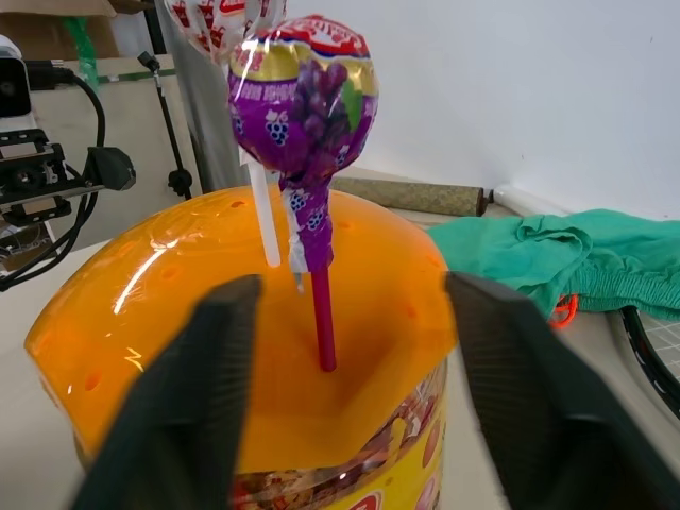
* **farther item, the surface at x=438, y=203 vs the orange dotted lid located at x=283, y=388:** the surface at x=438, y=203
